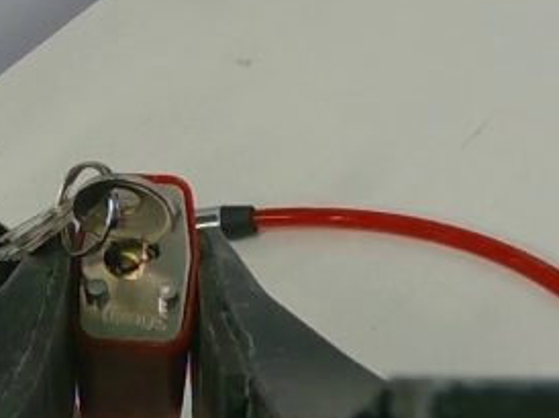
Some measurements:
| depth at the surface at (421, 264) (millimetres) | 514 |
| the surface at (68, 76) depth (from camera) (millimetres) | 807 |
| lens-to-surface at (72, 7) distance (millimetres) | 965 |
